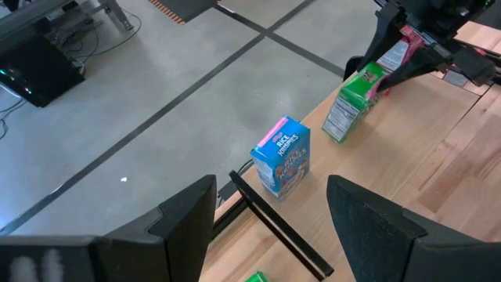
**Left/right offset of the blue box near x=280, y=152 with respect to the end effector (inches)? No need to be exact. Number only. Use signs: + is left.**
-1

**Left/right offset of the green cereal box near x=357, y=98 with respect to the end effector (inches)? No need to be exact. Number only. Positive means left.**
-5

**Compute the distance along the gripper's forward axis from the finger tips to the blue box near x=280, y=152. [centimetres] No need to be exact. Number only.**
19

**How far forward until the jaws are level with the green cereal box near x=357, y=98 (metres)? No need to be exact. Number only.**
0.23

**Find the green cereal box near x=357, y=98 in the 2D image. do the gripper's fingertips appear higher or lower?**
lower

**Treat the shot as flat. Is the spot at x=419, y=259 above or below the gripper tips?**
below

